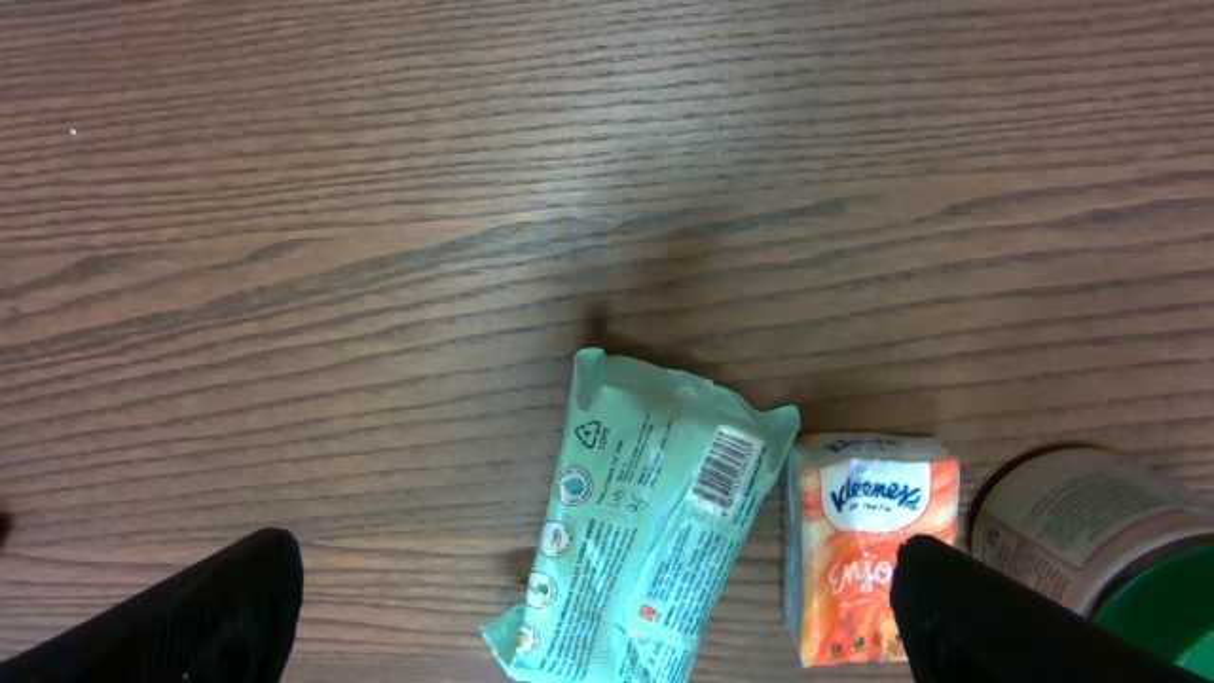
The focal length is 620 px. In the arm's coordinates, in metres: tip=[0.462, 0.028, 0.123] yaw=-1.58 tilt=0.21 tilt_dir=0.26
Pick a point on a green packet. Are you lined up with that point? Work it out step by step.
Green packet: at (672, 452)
Where the gripper would land: (623, 367)
Offset right in the image: about 0.016 m
Offset up in the image: about -0.027 m
Image right, in the arm's axes = (cos(yaw), sin(yaw)) = (cos(-1.58), sin(-1.58)) = (-0.009, -1.000)
Image up, in the arm's axes = (-sin(yaw), cos(yaw)) = (1.000, -0.009)
Move = offset right * image right + offset up * image up = 0.016 * (-0.009, -1.000) + (-0.027) * (1.000, -0.009) = (-0.027, -0.016) m
Goal = tip + move = (0.462, 0.028) + (-0.027, -0.016) = (0.435, 0.012) m
Length of the move = sqrt((-0.027)^2 + (-0.016)^2) = 0.031 m
Lined up (within 0.02 m)? 0.031 >= 0.02, so no
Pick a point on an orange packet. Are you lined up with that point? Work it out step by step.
Orange packet: at (875, 482)
Where the gripper would land: (623, 367)
Offset right in the image: about 0.080 m
Offset up in the image: about -0.033 m
Image right, in the arm's axes = (cos(yaw), sin(yaw)) = (cos(-1.58), sin(-1.58)) = (-0.009, -1.000)
Image up, in the arm's axes = (-sin(yaw), cos(yaw)) = (1.000, -0.009)
Move = offset right * image right + offset up * image up = 0.080 * (-0.009, -1.000) + (-0.033) * (1.000, -0.009) = (-0.034, -0.080) m
Goal = tip + move = (0.462, 0.028) + (-0.034, -0.080) = (0.428, -0.052) m
Length of the move = sqrt((-0.034)^2 + (-0.080)^2) = 0.087 m
Lined up (within 0.02 m)? 0.087 >= 0.02, so no
